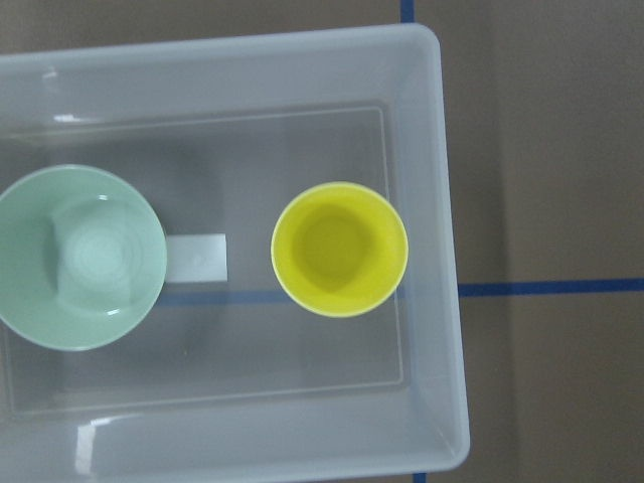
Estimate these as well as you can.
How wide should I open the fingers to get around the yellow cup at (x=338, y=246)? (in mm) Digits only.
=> 77
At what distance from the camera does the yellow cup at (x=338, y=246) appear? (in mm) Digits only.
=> 340
